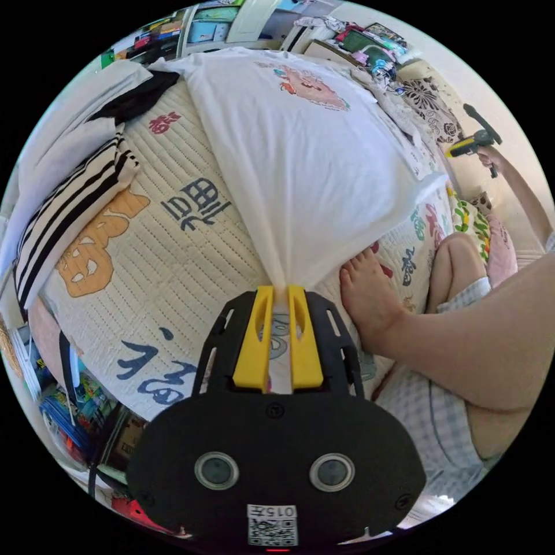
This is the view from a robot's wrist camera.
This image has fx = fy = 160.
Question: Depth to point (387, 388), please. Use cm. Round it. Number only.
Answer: 33

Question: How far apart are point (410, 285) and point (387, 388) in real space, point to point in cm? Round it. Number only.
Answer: 30

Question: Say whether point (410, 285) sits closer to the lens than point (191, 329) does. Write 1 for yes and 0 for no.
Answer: 0

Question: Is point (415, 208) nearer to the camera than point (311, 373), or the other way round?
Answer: point (311, 373)

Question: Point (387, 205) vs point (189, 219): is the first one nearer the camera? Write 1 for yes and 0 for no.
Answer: 0

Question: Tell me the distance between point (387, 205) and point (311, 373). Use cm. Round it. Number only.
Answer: 43

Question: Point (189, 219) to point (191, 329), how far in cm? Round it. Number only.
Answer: 14

